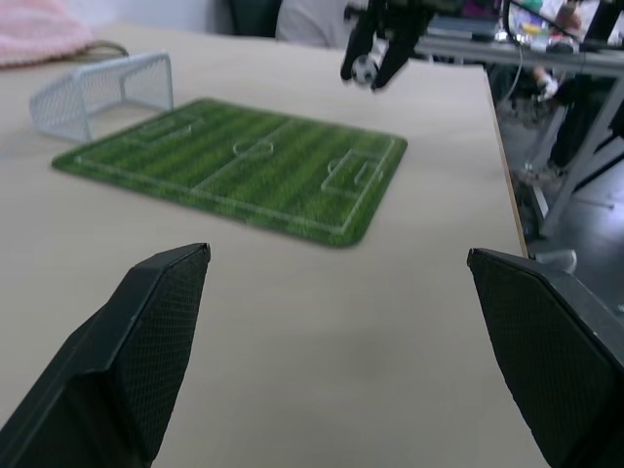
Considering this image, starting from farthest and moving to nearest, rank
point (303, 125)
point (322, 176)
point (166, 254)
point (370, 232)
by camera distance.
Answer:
1. point (303, 125)
2. point (322, 176)
3. point (370, 232)
4. point (166, 254)

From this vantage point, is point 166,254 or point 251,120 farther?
point 251,120

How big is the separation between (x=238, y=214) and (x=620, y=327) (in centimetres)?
19.8

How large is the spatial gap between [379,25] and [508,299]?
1.013 feet

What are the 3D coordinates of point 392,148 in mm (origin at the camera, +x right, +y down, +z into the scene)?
(70, -75, 334)

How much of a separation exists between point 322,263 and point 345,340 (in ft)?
0.18

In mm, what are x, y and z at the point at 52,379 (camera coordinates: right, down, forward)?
(-38, 21, 56)

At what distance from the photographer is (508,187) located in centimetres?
29.5

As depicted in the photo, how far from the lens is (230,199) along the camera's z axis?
0.809 ft

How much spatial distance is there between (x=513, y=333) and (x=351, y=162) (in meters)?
0.24

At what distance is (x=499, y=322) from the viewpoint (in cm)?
8.7

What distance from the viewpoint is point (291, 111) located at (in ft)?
1.31

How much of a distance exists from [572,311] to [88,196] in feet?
0.86

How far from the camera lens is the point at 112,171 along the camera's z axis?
0.27 meters

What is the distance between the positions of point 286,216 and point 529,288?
6.74 inches

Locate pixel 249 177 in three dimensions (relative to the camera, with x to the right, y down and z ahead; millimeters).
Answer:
(-44, -41, 272)

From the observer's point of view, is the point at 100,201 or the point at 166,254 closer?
the point at 166,254

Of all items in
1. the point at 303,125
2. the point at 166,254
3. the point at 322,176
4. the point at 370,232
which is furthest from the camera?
the point at 303,125

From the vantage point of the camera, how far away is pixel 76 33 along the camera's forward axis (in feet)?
1.76

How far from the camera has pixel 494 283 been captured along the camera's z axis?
3.53 inches

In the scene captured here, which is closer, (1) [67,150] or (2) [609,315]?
(2) [609,315]

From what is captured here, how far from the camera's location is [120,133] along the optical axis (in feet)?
1.06

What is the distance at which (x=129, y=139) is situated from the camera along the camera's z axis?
1.028 ft
